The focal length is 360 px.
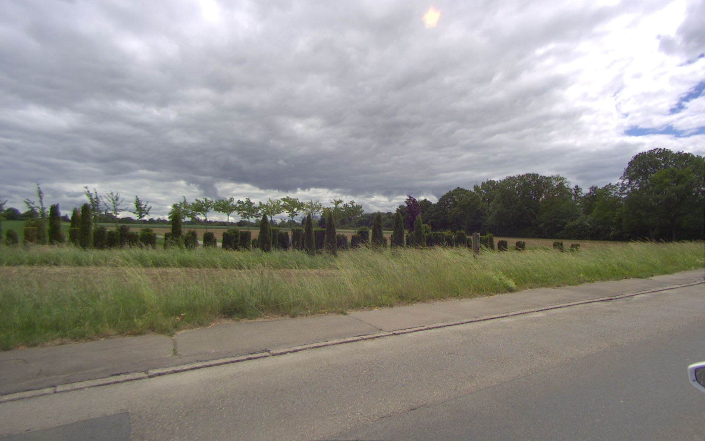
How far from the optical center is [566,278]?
1090 centimetres

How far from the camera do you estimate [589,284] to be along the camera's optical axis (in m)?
10.2

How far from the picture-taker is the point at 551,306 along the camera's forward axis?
7610mm

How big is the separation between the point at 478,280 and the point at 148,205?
26195 mm

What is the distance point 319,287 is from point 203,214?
2241 cm

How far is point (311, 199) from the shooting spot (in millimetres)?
27627

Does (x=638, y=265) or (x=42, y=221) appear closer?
(x=638, y=265)

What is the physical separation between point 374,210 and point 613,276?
11.2 metres

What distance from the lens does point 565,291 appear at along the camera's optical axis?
9.12 m

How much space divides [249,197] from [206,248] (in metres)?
8.25

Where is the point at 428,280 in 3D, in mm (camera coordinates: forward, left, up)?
(8758, -1781, -1340)

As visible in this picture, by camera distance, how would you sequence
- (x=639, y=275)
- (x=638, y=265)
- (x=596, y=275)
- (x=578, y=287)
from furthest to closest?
(x=638, y=265)
(x=639, y=275)
(x=596, y=275)
(x=578, y=287)

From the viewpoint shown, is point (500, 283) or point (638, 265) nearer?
point (500, 283)

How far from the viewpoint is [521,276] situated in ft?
34.2

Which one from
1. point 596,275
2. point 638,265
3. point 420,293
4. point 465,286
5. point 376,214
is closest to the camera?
point 420,293

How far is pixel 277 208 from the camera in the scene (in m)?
27.5

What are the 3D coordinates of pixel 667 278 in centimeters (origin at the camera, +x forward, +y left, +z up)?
(1180, -1020, -173)

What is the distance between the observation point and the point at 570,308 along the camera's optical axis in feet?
24.2

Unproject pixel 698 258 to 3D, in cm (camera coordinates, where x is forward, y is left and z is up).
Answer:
(1732, -1647, -163)

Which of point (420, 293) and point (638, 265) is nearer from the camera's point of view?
point (420, 293)

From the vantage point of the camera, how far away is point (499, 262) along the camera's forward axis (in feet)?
37.4

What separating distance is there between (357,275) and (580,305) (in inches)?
191

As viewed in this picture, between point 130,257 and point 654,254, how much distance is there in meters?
23.3
